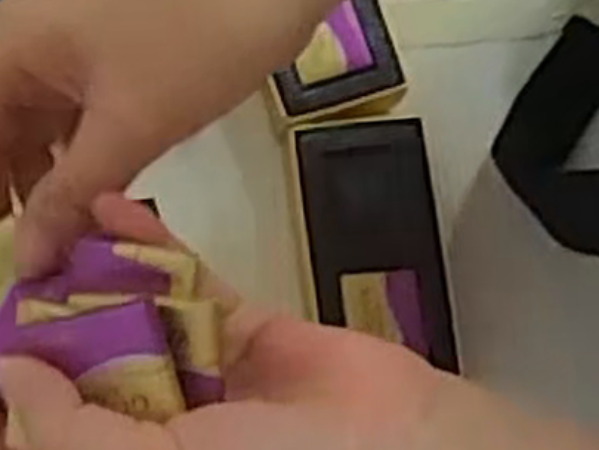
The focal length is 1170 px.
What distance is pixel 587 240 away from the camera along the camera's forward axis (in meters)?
0.427

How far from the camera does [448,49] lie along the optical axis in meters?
0.533

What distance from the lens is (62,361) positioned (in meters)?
0.281

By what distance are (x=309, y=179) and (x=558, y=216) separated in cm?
9.8

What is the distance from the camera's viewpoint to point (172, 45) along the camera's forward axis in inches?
11.32

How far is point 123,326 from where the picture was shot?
0.278m

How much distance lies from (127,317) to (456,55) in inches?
11.61

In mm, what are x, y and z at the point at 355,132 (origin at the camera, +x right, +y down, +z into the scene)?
(22, -38, 484)

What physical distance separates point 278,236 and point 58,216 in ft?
0.799

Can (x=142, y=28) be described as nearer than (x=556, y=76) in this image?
Yes

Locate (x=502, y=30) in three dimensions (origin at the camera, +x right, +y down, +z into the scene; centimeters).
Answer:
(8.8, -8.7, 54.0)

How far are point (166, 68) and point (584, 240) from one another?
0.196 m

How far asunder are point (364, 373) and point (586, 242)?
0.172m

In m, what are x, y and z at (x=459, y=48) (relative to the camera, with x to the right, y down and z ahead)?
(0.069, -0.078, 0.534)

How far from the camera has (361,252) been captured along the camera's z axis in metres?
0.474

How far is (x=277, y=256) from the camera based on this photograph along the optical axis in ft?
1.743

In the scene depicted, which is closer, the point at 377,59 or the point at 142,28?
the point at 142,28

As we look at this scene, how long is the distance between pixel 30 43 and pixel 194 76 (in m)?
0.044

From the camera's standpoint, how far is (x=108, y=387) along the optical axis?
0.279 metres

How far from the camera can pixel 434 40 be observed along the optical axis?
20.96 inches
